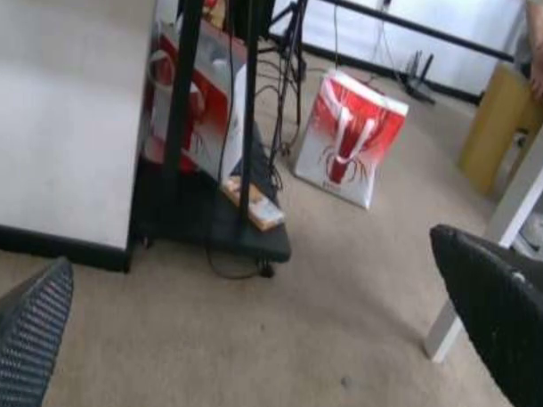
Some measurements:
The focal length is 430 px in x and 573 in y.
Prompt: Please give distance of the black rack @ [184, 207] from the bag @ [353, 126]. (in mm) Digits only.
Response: 657

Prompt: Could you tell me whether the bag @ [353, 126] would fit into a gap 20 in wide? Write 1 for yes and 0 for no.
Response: 1

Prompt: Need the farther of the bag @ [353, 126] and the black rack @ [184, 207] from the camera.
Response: bag

